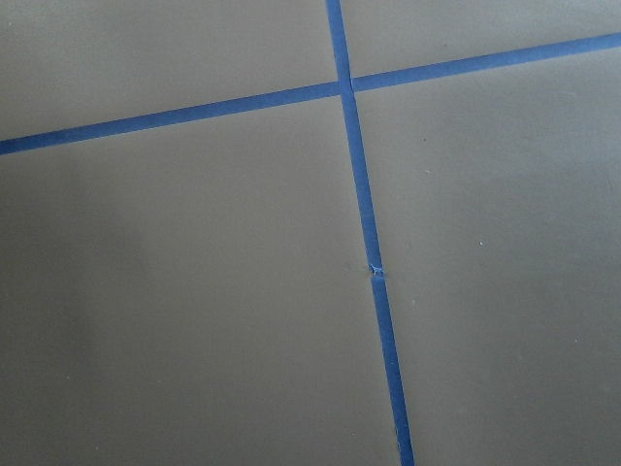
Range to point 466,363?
33.1 cm or so.
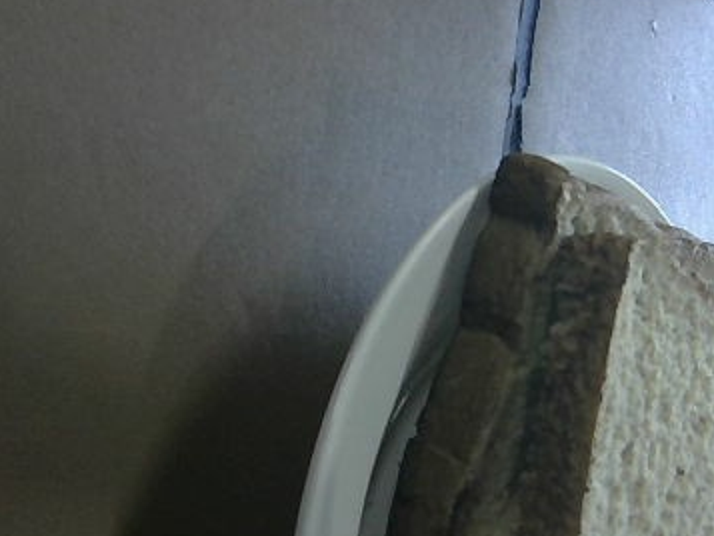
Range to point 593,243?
19.1 cm or so.
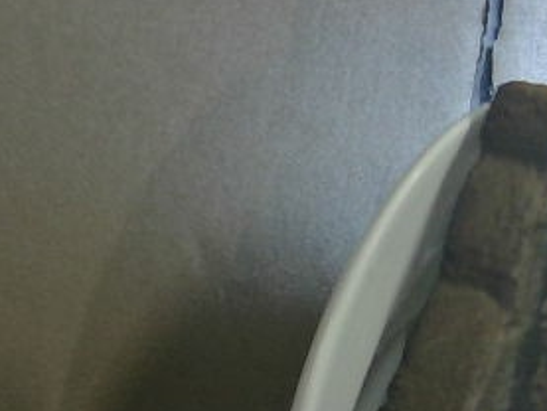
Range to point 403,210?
15.9 cm or so.
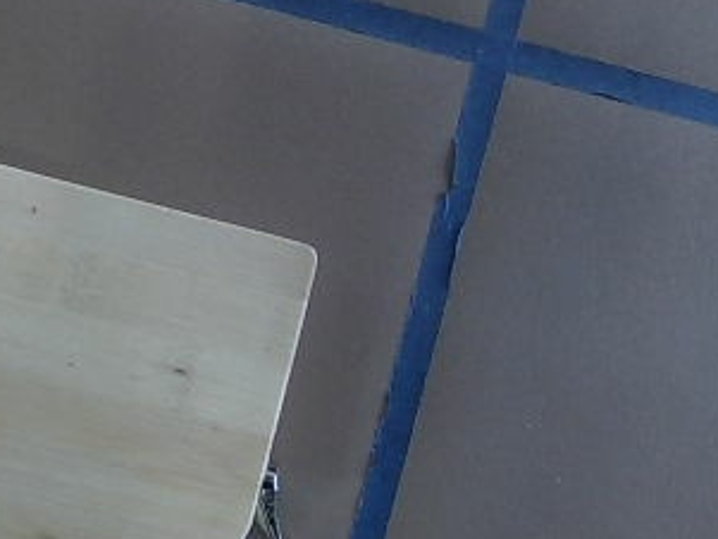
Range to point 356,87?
33.0 cm or so.
